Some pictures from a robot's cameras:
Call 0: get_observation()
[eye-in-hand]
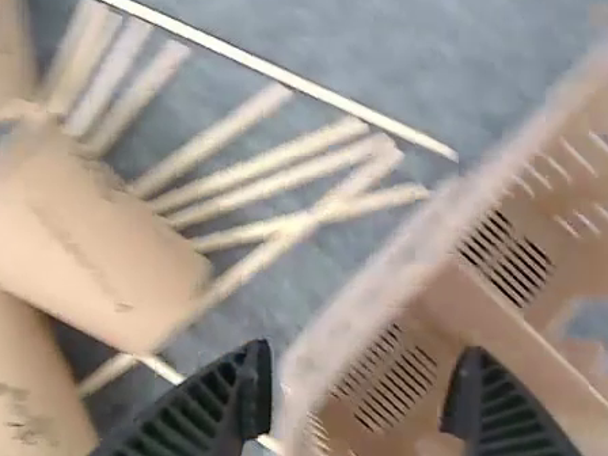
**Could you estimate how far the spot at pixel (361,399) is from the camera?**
About 11.4 inches.

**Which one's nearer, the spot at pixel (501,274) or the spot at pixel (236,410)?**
The spot at pixel (236,410).

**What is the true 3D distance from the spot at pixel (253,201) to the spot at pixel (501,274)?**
About 5.0 inches.

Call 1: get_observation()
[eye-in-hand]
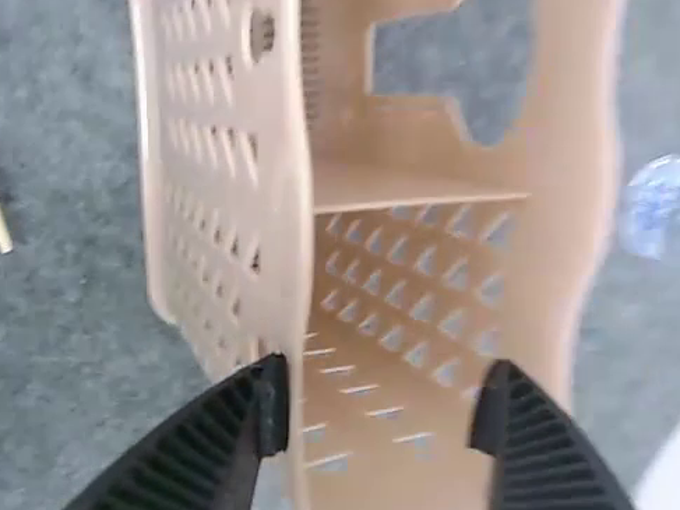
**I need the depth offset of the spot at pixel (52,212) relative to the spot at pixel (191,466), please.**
About 5.7 inches.

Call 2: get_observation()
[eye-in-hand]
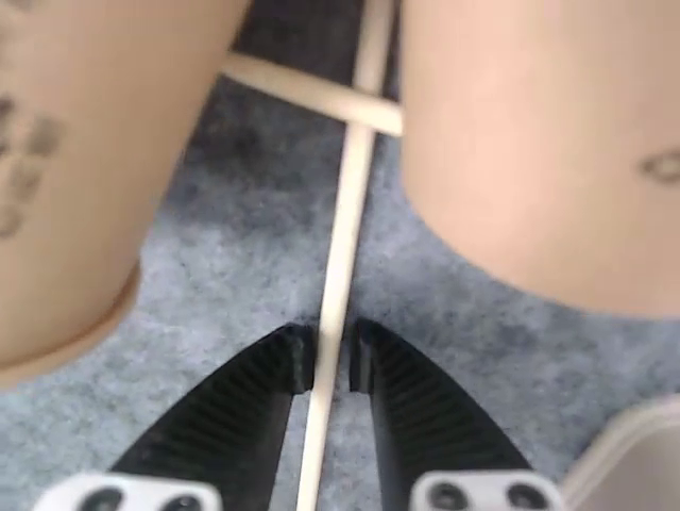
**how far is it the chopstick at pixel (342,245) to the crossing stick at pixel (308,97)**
About 1.2 inches.

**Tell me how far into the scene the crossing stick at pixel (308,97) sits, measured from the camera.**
About 3.4 inches.

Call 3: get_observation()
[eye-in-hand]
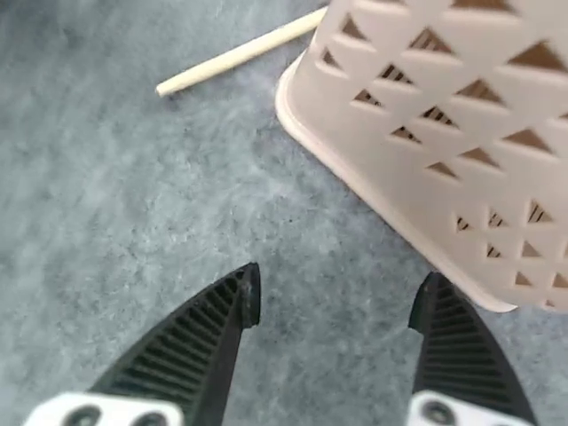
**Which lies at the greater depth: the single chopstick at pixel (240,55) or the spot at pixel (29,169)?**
The single chopstick at pixel (240,55).

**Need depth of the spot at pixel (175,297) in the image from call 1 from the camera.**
About 9.6 inches.

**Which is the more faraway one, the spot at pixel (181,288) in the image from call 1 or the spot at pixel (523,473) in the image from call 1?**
The spot at pixel (181,288) in the image from call 1.

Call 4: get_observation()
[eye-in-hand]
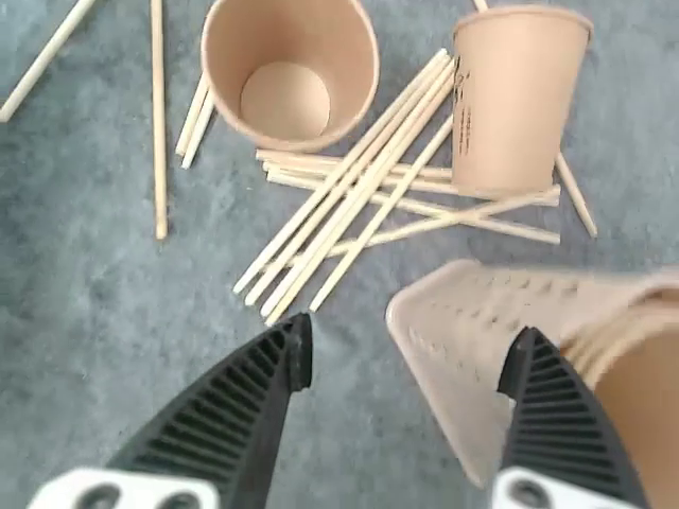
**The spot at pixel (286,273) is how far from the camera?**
About 11.3 inches.

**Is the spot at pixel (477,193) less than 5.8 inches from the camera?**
No.

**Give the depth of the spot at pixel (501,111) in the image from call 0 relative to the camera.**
About 12.6 inches.

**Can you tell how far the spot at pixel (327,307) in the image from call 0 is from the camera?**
About 11.9 inches.

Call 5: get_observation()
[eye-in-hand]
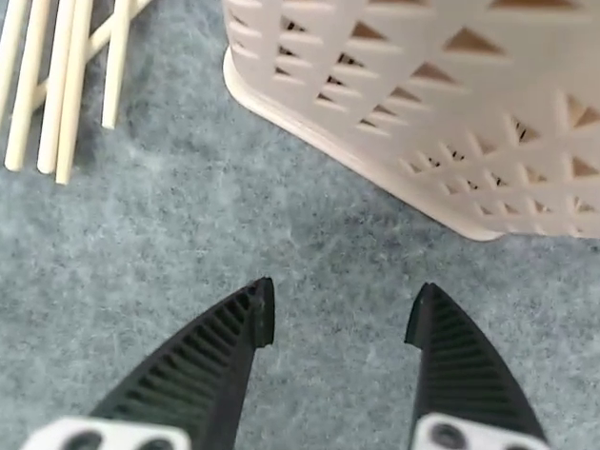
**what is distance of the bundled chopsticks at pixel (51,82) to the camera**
About 6.7 inches.

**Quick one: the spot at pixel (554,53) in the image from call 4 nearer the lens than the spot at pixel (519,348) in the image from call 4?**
No.

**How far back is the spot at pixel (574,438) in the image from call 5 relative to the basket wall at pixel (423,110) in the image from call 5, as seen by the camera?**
About 3.3 inches.

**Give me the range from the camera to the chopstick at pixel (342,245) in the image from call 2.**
About 4.0 inches.

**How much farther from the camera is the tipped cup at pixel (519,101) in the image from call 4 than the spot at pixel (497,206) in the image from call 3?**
4.5 inches.

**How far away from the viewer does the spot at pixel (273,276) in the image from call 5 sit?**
About 7.1 inches.

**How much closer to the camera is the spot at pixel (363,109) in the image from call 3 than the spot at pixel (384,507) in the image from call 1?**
1.2 inches.

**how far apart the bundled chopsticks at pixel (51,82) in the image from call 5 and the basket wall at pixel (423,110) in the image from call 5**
About 5.7 inches.

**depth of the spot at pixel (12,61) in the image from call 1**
About 8.9 inches.

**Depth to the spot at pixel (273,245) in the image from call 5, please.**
About 7.1 inches.

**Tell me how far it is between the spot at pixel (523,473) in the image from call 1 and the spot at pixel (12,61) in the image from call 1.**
About 8.6 inches.

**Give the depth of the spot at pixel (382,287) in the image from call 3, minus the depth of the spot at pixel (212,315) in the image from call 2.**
1.8 inches.

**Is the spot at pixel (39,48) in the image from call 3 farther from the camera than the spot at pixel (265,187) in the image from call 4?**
No.

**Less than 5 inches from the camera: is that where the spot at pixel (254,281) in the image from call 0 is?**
No.

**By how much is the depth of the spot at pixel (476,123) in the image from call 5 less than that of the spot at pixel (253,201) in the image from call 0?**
8.2 inches.

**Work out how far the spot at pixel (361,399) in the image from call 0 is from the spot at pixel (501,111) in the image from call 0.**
About 6.5 inches.

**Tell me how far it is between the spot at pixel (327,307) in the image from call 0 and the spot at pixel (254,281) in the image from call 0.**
About 1.5 inches.

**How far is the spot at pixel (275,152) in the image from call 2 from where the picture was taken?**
About 3.9 inches.

